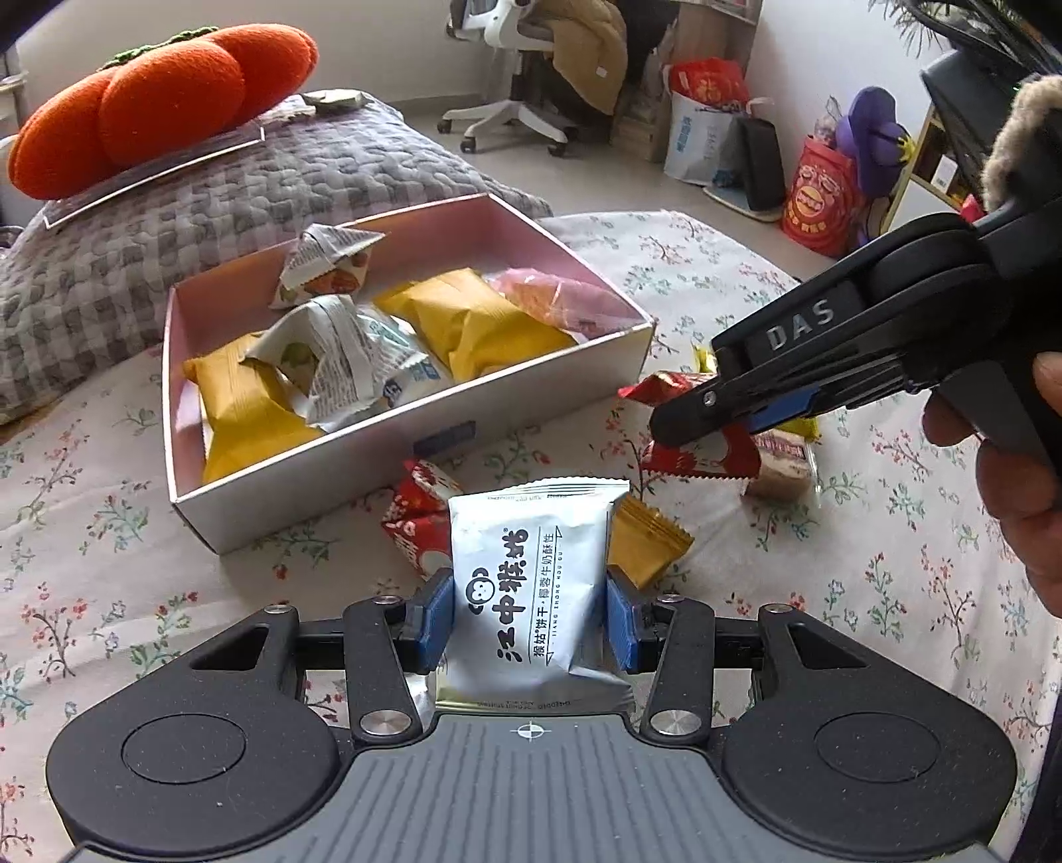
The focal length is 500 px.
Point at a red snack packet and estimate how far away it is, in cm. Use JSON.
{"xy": [418, 514], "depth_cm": 19.7}
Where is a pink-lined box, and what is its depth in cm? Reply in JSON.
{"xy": [477, 232], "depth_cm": 35.5}
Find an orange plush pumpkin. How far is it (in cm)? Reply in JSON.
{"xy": [200, 100], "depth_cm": 26.0}
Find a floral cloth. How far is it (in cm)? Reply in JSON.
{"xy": [897, 555], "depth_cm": 22.9}
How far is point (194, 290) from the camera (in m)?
0.263
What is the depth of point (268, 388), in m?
0.203
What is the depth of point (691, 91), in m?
1.247
